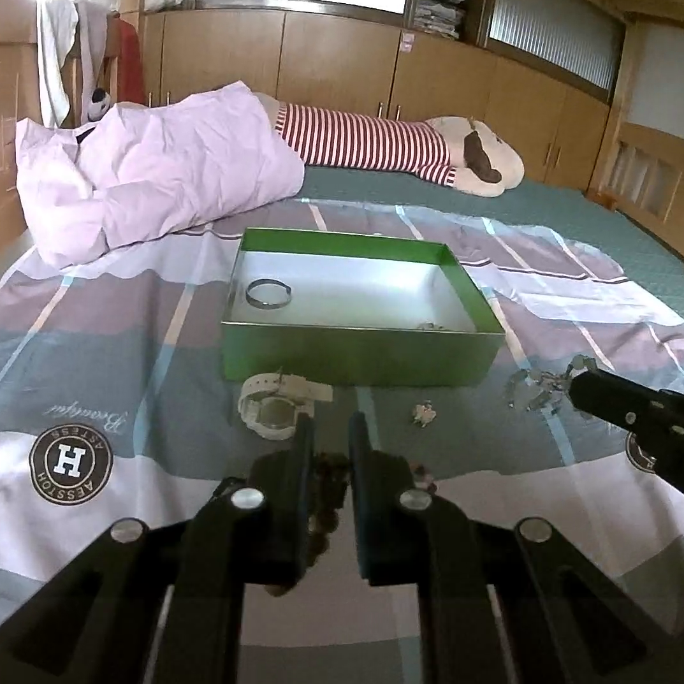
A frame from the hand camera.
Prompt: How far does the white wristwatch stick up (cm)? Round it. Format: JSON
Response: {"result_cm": 5}

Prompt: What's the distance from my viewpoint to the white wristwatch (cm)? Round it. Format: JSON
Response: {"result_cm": 30}

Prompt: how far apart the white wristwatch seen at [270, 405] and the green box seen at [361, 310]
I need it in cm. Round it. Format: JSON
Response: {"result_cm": 22}

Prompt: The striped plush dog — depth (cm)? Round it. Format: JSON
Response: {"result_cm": 102}

